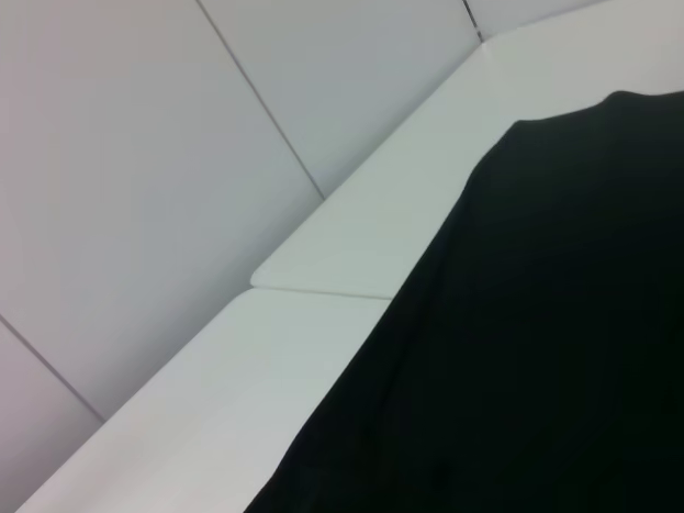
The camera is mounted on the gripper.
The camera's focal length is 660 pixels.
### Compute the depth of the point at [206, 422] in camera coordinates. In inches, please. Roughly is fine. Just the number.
23

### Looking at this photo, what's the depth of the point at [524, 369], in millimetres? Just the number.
434

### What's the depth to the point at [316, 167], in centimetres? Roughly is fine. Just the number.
91

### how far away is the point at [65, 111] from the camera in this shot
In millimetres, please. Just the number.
706

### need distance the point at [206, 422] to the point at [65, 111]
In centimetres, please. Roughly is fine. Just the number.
36

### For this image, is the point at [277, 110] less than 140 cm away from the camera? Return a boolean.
true

